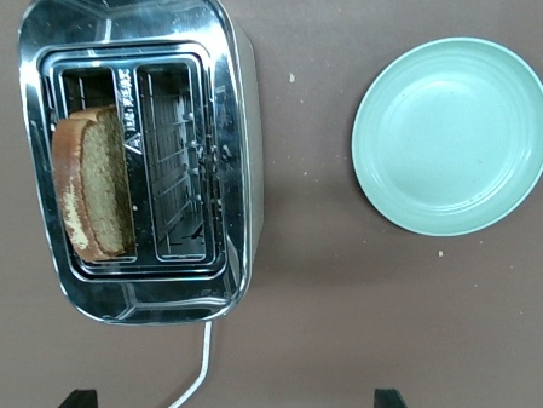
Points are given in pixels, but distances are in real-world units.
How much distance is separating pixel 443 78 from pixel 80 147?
35.8 centimetres

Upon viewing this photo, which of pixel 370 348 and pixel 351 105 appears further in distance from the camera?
pixel 370 348

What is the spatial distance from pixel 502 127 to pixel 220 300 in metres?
0.34

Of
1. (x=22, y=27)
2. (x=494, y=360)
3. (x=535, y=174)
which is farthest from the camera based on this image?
(x=494, y=360)

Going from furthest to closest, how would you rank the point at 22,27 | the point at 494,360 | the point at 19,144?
the point at 494,360 > the point at 19,144 > the point at 22,27

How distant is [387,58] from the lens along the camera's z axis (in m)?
0.48

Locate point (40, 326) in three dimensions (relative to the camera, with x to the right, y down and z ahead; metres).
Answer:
(-0.285, 0.151, 0.567)

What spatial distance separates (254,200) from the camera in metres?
0.38

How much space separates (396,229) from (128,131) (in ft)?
1.05

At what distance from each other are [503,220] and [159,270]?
38.2 centimetres

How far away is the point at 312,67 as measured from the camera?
0.49 meters

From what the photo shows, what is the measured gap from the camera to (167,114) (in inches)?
14.06

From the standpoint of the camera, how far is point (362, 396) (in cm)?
57.5

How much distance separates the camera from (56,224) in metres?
0.34

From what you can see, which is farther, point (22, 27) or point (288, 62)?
point (288, 62)

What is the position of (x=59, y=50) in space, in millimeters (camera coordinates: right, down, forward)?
(-141, -102, 313)

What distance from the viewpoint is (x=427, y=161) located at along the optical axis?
499 millimetres

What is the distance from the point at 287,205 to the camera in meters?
0.52

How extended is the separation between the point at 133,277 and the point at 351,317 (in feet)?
0.96

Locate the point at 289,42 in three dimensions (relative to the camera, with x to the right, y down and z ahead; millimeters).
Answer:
(18, -164, 483)

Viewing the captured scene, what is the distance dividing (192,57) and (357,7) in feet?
0.76

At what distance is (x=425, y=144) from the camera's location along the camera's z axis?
49.6 centimetres

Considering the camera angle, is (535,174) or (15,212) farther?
(15,212)
